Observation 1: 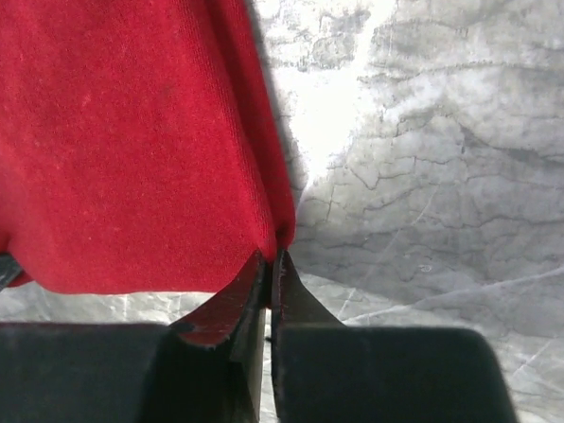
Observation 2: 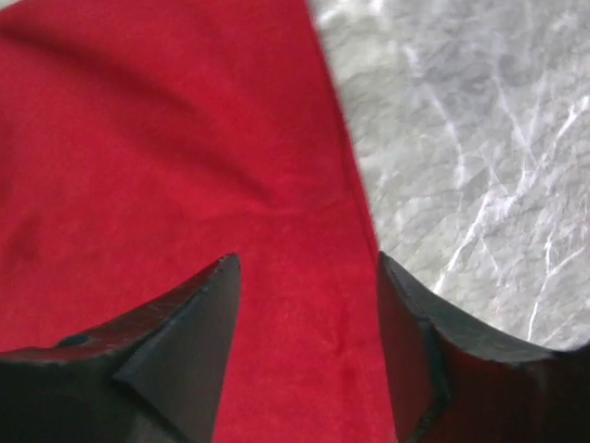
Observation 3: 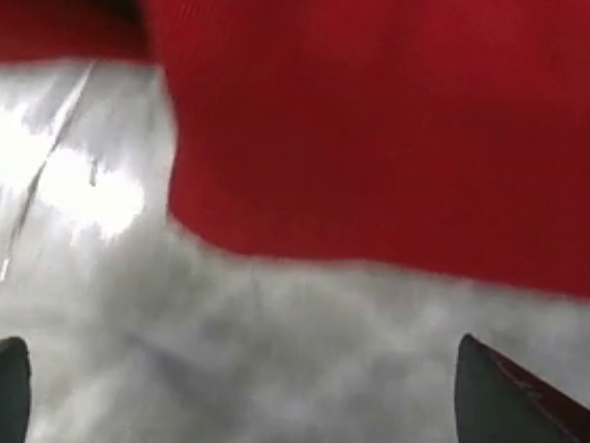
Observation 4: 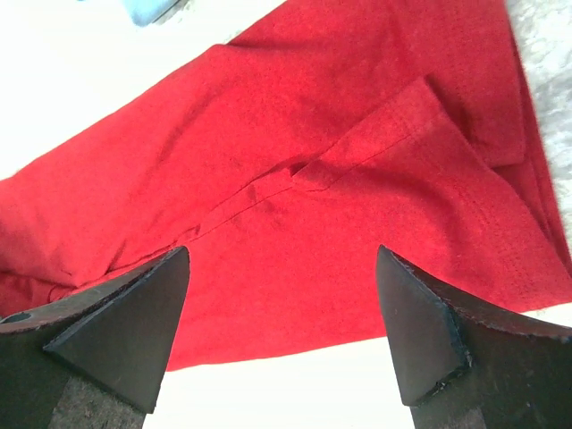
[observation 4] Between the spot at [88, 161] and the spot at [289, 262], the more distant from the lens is the spot at [88, 161].
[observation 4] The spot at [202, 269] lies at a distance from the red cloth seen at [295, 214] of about 9.9 cm.
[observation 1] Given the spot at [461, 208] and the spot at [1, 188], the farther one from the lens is the spot at [1, 188].
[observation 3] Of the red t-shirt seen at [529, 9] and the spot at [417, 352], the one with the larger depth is the spot at [417, 352].
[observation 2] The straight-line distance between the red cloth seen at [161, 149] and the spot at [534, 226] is 22.2 cm.
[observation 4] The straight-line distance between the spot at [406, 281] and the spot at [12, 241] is 43.6 cm.
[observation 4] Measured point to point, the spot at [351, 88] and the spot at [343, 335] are 17.0 cm apart.
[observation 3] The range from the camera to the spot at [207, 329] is 17.1 cm.
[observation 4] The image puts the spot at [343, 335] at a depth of 25.6 cm.
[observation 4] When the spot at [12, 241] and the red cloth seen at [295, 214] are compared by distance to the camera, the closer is the red cloth seen at [295, 214].
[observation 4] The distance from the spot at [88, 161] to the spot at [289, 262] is 20.0 cm.
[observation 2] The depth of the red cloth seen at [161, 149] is 21.4 cm.
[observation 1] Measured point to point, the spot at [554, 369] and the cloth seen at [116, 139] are 17.8 cm apart.
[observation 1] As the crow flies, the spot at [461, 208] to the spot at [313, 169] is 4.8 cm.
